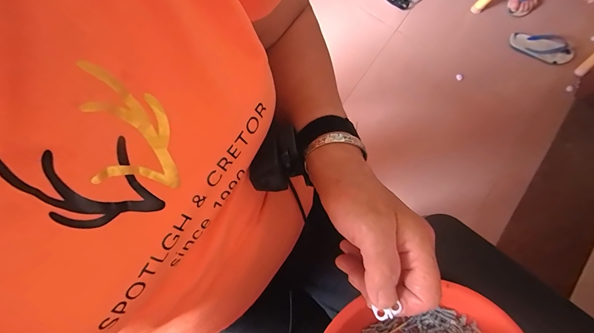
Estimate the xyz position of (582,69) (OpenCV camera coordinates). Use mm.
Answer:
(1065, -364, 1115)

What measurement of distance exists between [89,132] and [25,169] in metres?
0.030

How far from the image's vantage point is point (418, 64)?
3.998ft

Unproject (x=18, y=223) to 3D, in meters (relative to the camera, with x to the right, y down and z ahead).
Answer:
(-0.128, 0.026, 0.140)

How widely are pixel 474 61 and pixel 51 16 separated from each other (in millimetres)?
1380

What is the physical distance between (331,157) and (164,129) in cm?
12.1

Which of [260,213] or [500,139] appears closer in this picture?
[260,213]

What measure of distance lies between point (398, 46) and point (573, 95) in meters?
0.677

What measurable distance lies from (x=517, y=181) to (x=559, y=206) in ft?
0.566

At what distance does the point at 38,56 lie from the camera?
12.9cm

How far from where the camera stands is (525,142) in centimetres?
111.2

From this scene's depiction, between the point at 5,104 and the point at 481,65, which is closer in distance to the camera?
the point at 5,104

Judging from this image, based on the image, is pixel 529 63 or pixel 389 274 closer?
pixel 389 274

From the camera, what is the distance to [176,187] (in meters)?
0.188

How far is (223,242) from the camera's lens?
0.867 feet

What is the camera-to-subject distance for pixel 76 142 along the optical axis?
145 millimetres

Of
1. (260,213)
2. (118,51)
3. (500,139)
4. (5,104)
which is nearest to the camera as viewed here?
(5,104)

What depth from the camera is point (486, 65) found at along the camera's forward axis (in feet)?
3.875

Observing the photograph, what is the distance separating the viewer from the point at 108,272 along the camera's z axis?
17.2 centimetres

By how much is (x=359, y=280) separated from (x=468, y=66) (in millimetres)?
1245

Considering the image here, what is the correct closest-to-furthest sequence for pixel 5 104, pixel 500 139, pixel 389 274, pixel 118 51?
pixel 5 104
pixel 118 51
pixel 389 274
pixel 500 139

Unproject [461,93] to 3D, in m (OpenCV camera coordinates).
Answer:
(0.653, -0.290, 1.193)

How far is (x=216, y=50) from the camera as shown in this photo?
0.593 feet
